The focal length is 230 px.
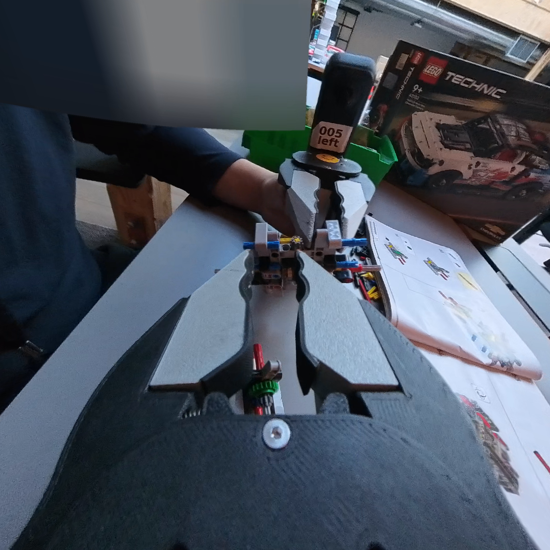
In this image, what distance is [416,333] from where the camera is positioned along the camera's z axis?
0.852ft

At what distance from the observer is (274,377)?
0.170 m

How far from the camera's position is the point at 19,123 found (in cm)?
15.7

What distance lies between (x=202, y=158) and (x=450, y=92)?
1.855ft

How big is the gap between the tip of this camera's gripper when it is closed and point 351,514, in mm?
127

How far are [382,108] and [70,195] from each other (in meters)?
0.682

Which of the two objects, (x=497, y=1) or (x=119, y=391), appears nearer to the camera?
(x=119, y=391)

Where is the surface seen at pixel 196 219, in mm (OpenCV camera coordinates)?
(-110, -78, 322)

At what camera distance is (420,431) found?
2.12 inches

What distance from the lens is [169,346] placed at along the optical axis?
7.3cm

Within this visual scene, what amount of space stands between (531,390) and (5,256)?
51.3 cm

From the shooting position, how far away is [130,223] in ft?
3.404

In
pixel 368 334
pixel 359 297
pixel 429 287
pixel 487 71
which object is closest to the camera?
pixel 368 334

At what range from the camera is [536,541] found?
16.6 centimetres

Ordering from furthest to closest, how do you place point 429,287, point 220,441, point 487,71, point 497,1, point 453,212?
point 497,1 > point 453,212 > point 487,71 > point 429,287 > point 220,441

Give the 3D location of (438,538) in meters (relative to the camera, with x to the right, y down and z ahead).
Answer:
(0.026, 0.043, 0.037)

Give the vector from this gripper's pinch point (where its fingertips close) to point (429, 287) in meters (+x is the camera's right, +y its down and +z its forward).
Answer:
(0.232, 0.033, 0.193)

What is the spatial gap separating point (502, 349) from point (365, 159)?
14.12 inches

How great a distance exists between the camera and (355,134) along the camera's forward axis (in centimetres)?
57.0

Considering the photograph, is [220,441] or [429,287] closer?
[220,441]

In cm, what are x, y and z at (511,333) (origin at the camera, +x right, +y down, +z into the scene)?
(31.2, 7.7, 30.4)

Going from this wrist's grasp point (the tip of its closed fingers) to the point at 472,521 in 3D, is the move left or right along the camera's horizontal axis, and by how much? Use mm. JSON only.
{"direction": "right", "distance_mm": 34}

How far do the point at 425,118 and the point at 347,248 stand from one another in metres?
0.441

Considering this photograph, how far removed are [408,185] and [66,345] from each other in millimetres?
748

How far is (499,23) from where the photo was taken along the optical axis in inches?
177.24

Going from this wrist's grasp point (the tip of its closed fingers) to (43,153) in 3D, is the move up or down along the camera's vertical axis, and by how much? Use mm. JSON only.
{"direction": "up", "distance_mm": 81}

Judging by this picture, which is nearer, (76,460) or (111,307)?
(76,460)
